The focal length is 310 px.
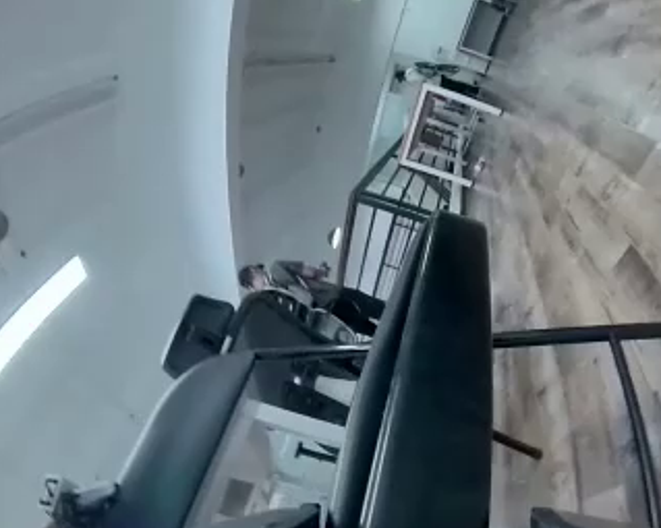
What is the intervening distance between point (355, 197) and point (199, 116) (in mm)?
1531

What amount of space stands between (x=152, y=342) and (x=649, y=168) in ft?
18.805

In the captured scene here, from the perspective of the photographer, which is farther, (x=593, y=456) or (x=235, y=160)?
(x=235, y=160)

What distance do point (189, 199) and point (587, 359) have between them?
3.555 m

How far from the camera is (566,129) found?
3.153ft

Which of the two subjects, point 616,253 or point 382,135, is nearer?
point 616,253

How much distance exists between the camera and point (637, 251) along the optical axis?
424 mm

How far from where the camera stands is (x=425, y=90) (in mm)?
2640

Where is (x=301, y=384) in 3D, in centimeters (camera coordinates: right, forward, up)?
(-12.8, 118.0, -45.8)

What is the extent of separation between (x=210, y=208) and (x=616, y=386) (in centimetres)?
347.2

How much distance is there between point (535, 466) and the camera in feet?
1.558

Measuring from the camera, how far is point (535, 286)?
0.822m

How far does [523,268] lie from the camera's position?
96.4cm

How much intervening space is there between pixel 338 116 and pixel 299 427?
22.700 feet

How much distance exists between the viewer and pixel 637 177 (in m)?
0.486

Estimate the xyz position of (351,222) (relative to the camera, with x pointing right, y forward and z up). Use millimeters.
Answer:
(183, 2963, 381)

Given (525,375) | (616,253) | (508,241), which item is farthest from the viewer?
(508,241)

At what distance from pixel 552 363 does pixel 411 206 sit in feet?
7.634

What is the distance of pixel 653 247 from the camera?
15.01 inches

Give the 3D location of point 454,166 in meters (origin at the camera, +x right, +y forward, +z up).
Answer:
(1.513, 3.873, 1.310)

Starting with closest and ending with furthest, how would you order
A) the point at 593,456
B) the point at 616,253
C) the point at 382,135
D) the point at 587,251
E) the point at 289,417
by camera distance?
the point at 593,456, the point at 616,253, the point at 587,251, the point at 289,417, the point at 382,135

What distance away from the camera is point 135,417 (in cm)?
423.1

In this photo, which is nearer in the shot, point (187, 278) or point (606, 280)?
point (606, 280)
